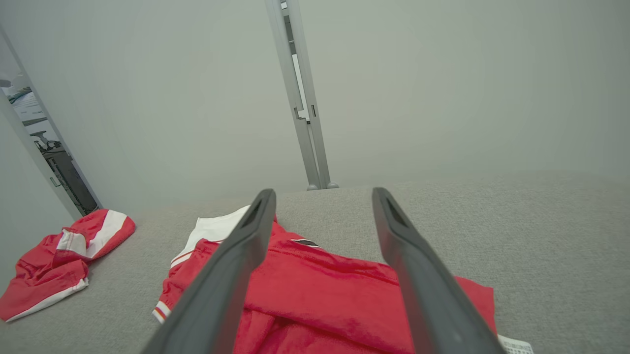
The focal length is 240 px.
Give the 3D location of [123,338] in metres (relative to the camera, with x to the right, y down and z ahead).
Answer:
(-0.213, 0.180, 0.259)

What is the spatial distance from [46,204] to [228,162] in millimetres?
589

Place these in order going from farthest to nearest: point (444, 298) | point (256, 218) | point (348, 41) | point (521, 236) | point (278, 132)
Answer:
point (278, 132) → point (348, 41) → point (521, 236) → point (256, 218) → point (444, 298)

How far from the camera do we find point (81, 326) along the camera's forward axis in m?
0.28

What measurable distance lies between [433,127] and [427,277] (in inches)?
27.74

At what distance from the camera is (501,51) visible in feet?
1.91

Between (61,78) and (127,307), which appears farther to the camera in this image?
(61,78)

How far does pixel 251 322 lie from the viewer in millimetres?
222

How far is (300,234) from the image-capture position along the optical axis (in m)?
0.36

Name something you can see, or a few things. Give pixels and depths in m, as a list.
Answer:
- garment (335,290): 0.231 m

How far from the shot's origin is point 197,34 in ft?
2.26

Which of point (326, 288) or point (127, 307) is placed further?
point (127, 307)

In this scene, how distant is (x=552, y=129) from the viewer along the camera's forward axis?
0.63 metres

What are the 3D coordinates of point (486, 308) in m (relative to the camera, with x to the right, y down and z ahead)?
(0.141, 0.109, 0.198)

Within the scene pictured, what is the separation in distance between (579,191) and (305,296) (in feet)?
1.39

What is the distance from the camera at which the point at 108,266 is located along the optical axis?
387mm

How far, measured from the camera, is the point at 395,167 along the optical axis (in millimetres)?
753

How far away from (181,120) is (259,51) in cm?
36.1
